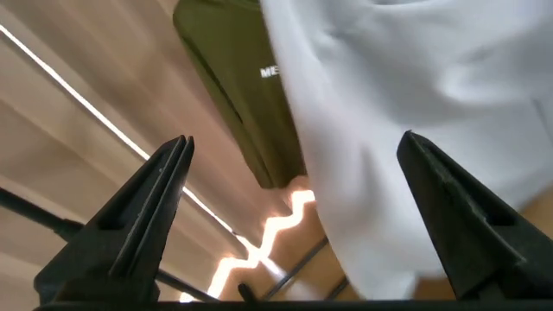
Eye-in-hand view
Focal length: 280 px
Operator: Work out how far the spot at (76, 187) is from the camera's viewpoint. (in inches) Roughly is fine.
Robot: Approximately 26 inches
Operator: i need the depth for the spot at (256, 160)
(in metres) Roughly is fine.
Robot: Approximately 0.73 metres
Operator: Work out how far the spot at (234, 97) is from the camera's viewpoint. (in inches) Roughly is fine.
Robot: Approximately 23 inches
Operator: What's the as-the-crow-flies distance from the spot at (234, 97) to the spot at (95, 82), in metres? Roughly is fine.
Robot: Approximately 0.29 metres
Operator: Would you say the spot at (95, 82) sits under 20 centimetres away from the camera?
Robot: No
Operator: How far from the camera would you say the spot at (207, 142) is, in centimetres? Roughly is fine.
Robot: Approximately 80 centimetres
